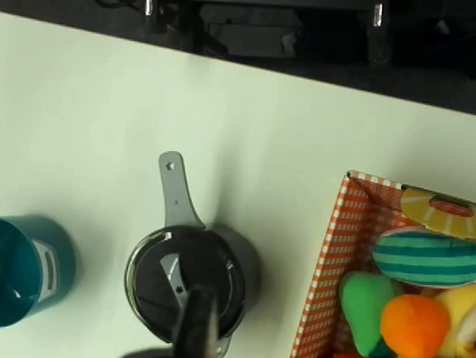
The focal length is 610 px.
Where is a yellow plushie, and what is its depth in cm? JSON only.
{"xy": [461, 310], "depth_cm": 52.4}
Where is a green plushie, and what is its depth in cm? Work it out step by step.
Position in the image: (363, 310)
Endpoints: (361, 355), (373, 273)
Size in the image = sqrt((373 - 361)^2 + (355 - 273)^2) = 83 px
Real size: about 7.6 cm
Distance from the camera = focal length * real size / size in the image = 610 * 7.6 / 83 = 55.9 cm
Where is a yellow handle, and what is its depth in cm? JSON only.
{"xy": [424, 209], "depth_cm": 47.7}
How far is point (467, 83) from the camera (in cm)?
135.0
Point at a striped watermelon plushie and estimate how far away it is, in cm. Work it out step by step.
Position in the image: (447, 258)
Endpoints: (442, 288), (448, 236)
Size in the image = sqrt((448 - 442)^2 + (288 - 236)^2) = 52 px
Real size: about 4.2 cm
Distance from the camera = focal length * real size / size in the image = 610 * 4.2 / 52 = 49.3 cm
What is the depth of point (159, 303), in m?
0.57
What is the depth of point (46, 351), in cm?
71.3
